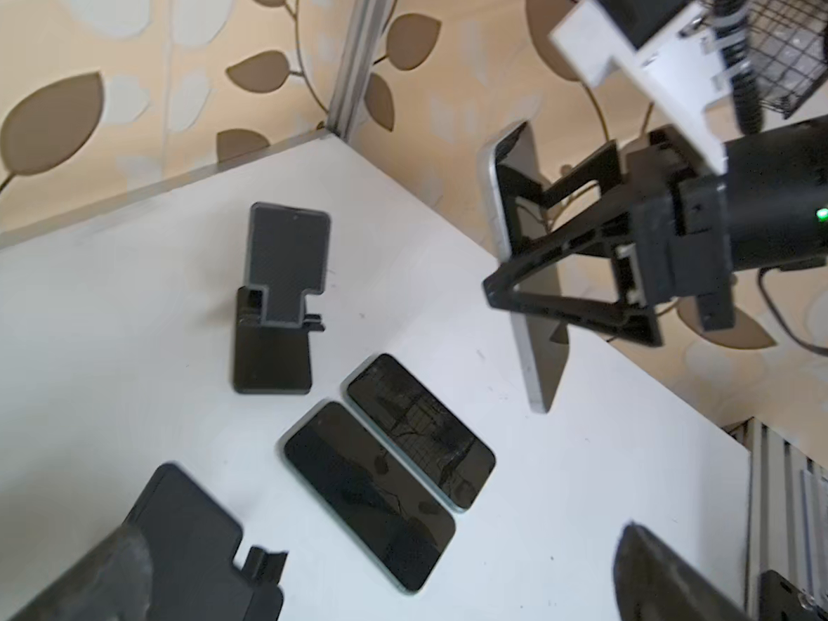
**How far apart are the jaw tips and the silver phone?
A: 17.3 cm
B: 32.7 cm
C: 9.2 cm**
A

